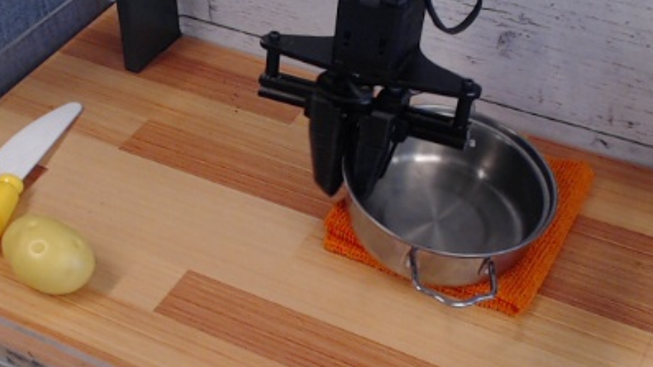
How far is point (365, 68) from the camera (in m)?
0.433
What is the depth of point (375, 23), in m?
0.420
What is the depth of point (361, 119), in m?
0.455
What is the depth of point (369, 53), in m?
0.429
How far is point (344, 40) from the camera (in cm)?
43.0
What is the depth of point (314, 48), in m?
0.450
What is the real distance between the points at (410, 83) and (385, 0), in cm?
3.8
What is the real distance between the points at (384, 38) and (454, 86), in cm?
3.7
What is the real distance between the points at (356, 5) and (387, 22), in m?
0.015
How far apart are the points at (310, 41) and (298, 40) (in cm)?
0.5
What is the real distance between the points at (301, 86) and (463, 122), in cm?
7.6
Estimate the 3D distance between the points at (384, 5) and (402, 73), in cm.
3.4
